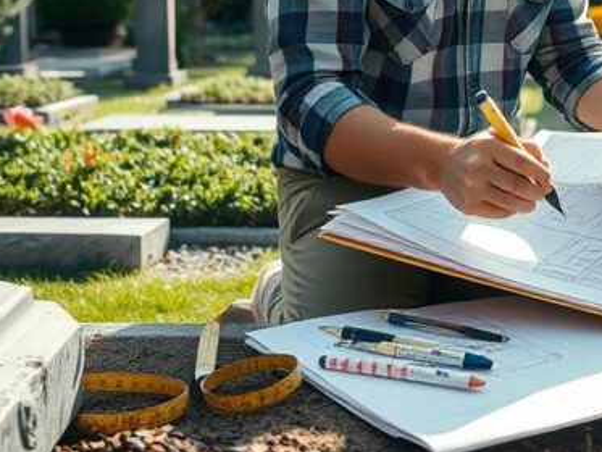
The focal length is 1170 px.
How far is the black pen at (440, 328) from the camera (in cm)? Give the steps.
Edge pixels: (386, 317), (509, 338)
Real size parallel to the image plane ≈ 18.8 cm
Size in pixels = √((509 − 386)² + (338 − 317)²) = 125 px
Depth = focal length × real size ÷ size in pixels = 1170 × 18.8 ÷ 125 = 176.0 cm
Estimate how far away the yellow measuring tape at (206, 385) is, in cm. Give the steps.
Edge pixels: (81, 393), (295, 358)
Real size parallel to the image plane ≈ 30.7 cm
Size in pixels = √((295 − 81)² + (393 − 358)²) = 217 px
Depth = focal length × real size ÷ size in pixels = 1170 × 30.7 ÷ 217 = 165.5 cm
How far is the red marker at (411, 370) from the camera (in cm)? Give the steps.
Edge pixels: (317, 360), (485, 383)
Real size parallel to the image plane ≈ 23.0 cm
Size in pixels = √((485 − 317)² + (383 − 360)²) = 170 px
Depth = focal length × real size ÷ size in pixels = 1170 × 23.0 ÷ 170 = 158.3 cm
